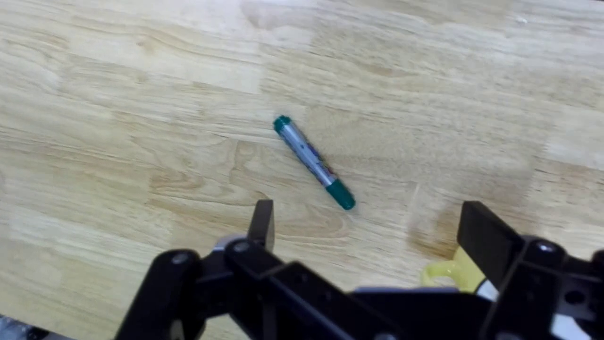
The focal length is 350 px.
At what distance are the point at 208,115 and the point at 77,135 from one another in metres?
0.170

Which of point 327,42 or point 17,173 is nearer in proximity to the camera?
point 327,42

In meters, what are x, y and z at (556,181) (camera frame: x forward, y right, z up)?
(0.327, 0.238, -0.009)

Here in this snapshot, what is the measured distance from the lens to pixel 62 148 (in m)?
0.418

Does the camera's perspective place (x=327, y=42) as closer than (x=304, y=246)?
Yes

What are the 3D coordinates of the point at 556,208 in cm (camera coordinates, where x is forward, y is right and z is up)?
(33.1, 24.2, -3.5)

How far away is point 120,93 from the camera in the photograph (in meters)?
0.389

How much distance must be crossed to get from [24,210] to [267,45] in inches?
15.10

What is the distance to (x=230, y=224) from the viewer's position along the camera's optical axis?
1.304 feet

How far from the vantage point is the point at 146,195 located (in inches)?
16.14

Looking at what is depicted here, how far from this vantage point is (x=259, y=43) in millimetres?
350

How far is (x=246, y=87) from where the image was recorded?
1.185 feet

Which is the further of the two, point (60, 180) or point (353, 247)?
point (60, 180)

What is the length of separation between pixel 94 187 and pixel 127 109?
10.9 cm

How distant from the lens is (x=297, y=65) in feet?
1.139

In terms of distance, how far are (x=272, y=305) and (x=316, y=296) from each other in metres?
0.015

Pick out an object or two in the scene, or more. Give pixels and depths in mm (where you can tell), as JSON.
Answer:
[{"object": "cup", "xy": [467, 269]}, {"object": "whole marker", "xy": [309, 161], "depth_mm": 346}]

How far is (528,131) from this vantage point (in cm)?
32.2
